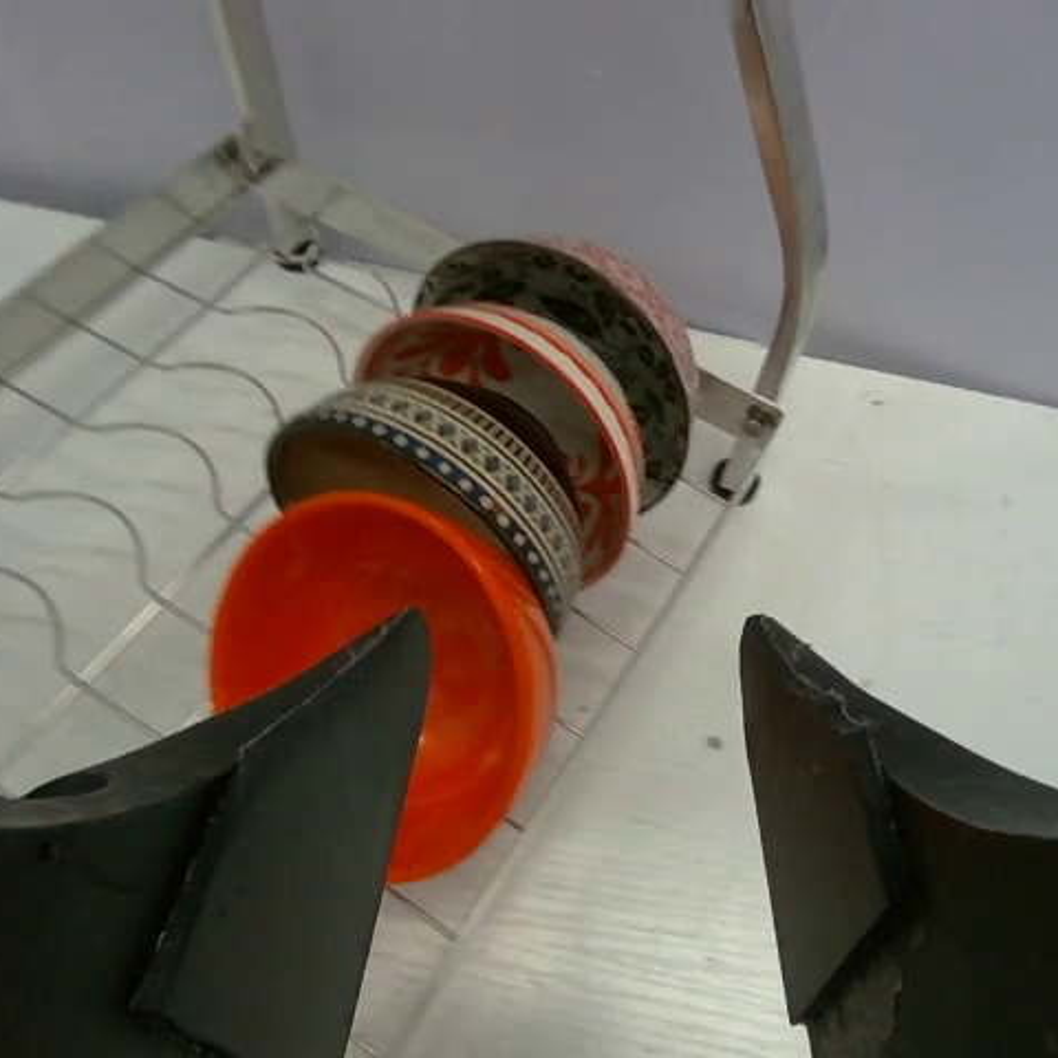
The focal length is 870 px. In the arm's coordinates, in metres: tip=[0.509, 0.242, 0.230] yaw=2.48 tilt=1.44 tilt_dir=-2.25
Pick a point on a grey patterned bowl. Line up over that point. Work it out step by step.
Grey patterned bowl: at (406, 439)
Going straight down, the gripper lands at: (552, 871)
Error right in the picture ≈ -0.048 m
Error up in the picture ≈ 0.084 m
Picture right, in the arm's axes = (cos(yaw), sin(yaw)) = (cos(2.48), sin(2.48)) = (-0.789, 0.614)
Picture up, in the arm's axes = (-sin(yaw), cos(yaw)) = (-0.614, -0.789)
Move = error right * picture right + error up * picture up = -0.048 * (-0.789, 0.614) + 0.084 * (-0.614, -0.789) = (-0.014, -0.096) m
Target = tip + move = (0.509, 0.242) + (-0.014, -0.096) = (0.495, 0.146) m
Distance to move = sqrt((-0.014)^2 + (-0.096)^2) = 0.097 m
Lined up before moving (within 0.02 m)? 0.097 >= 0.02, so no
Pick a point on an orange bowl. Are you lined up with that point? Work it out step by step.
Orange bowl: at (347, 560)
Going straight down, the gripper lands at: (552, 871)
Error right in the picture ≈ -0.069 m
Error up in the picture ≈ 0.067 m
Picture right, in the arm's axes = (cos(yaw), sin(yaw)) = (cos(2.48), sin(2.48)) = (-0.789, 0.614)
Picture up, in the arm's axes = (-sin(yaw), cos(yaw)) = (-0.614, -0.789)
Move = error right * picture right + error up * picture up = -0.069 * (-0.789, 0.614) + 0.067 * (-0.614, -0.789) = (0.013, -0.095) m
Target = tip + move = (0.509, 0.242) + (0.013, -0.095) = (0.522, 0.147) m
Distance to move = sqrt(0.013^2 + (-0.095)^2) = 0.096 m
Lined up (within 0.02 m)? 0.096 >= 0.02, so no
